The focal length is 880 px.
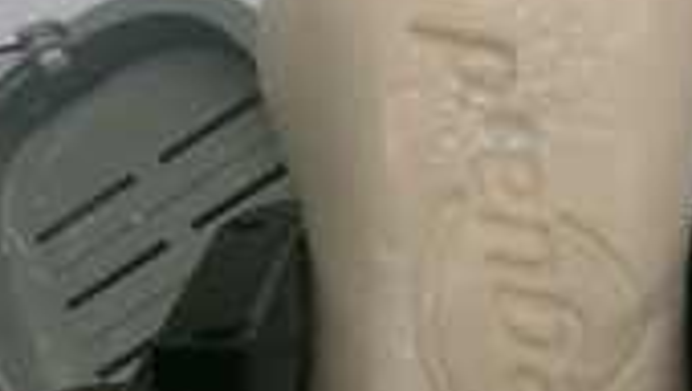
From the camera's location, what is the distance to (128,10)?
0.18 metres

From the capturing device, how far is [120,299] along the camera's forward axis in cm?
17.9

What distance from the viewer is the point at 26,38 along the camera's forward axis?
0.18 metres

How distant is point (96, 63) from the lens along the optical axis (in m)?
0.18

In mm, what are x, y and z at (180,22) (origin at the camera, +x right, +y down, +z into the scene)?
(-32, -34, 182)

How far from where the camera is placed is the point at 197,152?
0.595 feet

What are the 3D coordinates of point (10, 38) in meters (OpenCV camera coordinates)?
(-0.083, -0.038, 0.234)

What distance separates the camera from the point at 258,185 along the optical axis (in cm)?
17.6

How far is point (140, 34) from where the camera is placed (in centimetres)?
18.4

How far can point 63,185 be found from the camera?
0.613 ft

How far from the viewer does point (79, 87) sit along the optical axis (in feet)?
0.61

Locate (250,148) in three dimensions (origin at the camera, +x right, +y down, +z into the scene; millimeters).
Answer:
(-18, -9, 178)
